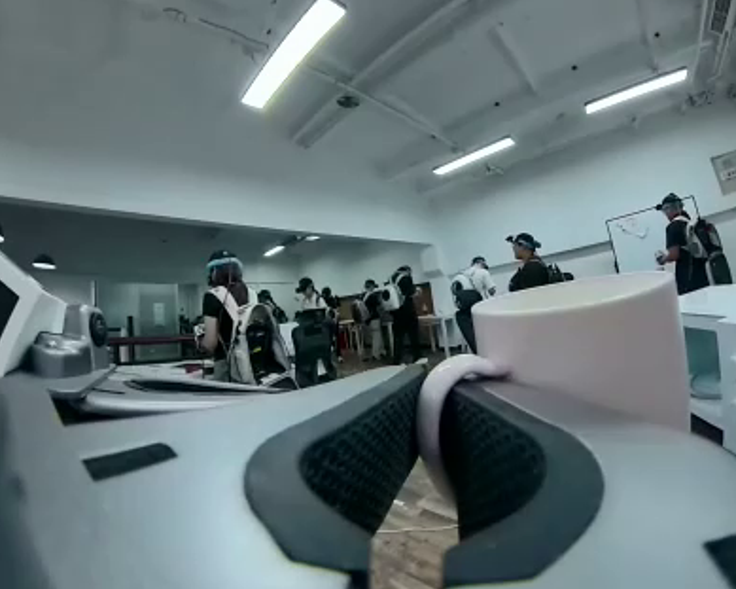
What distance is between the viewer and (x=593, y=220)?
10.571 feet

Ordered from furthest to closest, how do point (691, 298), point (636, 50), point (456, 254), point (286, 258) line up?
point (286, 258) > point (456, 254) > point (636, 50) > point (691, 298)

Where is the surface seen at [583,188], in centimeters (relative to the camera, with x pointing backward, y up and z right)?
(-324.1, 149.2, 315.9)

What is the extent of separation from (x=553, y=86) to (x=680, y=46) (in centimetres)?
161.8

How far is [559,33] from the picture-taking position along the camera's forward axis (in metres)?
1.647

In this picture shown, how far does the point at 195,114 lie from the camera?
2.762 meters

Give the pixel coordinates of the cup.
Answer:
(585, 349)

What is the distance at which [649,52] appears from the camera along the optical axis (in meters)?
1.367

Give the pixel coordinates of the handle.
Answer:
(441, 392)

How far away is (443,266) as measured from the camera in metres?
5.233

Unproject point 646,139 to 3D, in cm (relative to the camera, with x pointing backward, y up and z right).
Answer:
(-239.2, 205.5, 382.7)

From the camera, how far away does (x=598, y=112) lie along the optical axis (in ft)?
8.451

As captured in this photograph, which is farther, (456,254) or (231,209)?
(456,254)

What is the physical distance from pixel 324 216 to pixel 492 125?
2.632 metres

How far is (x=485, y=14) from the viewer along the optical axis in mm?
1535

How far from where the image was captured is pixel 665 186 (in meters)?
2.346

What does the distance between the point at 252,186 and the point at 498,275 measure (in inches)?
154.85

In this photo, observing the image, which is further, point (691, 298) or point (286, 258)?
point (286, 258)

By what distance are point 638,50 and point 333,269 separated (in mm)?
6238
